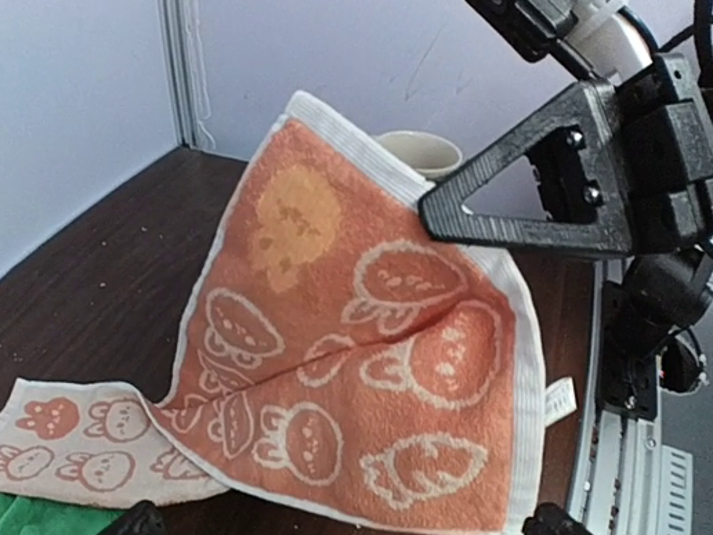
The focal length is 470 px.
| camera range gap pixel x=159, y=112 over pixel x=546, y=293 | 0.22 m. |
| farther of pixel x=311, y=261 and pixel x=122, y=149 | Pixel x=122, y=149. |
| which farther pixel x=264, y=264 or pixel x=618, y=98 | Pixel x=264, y=264. |
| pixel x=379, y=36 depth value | 0.59 m. |
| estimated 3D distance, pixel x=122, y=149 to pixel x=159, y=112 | 0.10 m. |
